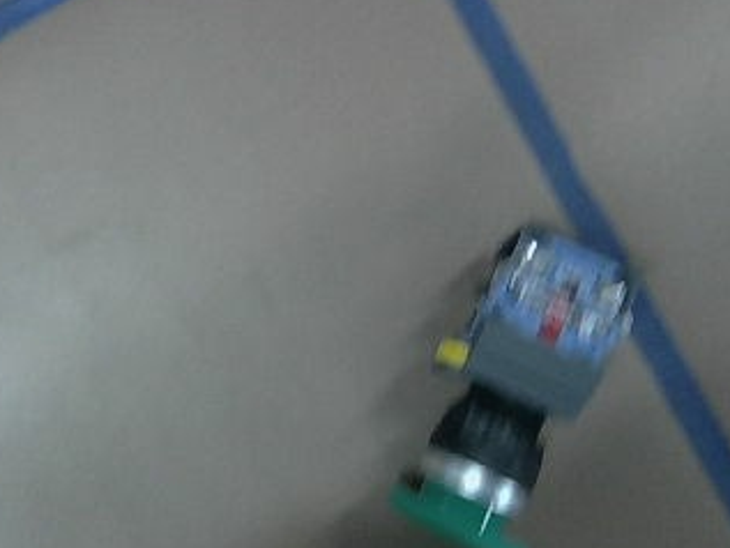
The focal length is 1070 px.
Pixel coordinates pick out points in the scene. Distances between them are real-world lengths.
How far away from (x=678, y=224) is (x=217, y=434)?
5.45 inches

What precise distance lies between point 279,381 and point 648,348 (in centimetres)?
10.2

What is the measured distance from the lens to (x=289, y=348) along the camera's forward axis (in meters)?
0.289

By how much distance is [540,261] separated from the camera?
0.266 meters

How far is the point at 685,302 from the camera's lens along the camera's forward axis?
0.974ft

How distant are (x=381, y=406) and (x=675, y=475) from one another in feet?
0.277

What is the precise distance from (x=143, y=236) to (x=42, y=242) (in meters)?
0.027

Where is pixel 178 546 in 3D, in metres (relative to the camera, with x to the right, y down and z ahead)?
(-0.051, 0.074, 0.284)

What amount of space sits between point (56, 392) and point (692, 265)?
0.177m

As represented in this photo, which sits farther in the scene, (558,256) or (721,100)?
(721,100)

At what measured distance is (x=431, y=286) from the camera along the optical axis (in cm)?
29.2

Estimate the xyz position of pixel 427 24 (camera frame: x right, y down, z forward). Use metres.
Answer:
(0.017, -0.067, 0.296)

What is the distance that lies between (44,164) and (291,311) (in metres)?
0.076

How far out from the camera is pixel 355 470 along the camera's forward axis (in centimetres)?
28.8

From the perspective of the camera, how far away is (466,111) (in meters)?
0.295

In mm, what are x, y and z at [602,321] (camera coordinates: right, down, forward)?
(58, 12, 264)

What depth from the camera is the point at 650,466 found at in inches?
11.58

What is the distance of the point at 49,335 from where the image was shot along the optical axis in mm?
284

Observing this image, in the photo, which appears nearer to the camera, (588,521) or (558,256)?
(558,256)

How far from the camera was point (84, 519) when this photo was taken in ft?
0.927

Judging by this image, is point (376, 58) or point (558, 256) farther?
point (376, 58)
